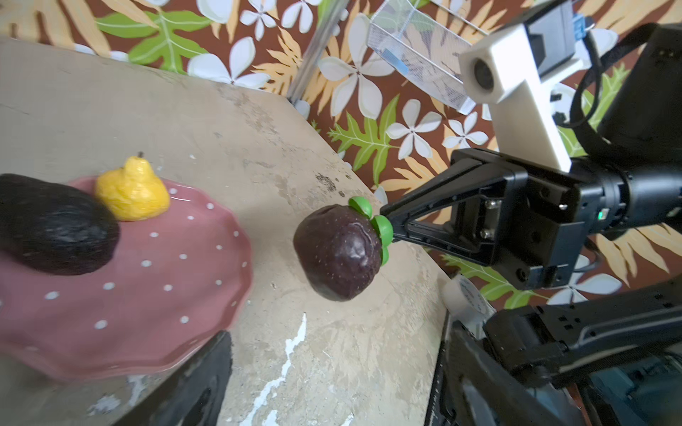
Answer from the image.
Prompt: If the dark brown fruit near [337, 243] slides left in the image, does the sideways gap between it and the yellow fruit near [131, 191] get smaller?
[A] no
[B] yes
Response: B

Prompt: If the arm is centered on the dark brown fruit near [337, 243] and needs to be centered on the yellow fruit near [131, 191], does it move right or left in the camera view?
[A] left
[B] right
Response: A

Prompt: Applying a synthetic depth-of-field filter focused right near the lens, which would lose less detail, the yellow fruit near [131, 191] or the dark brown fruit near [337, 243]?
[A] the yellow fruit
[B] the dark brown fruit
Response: B

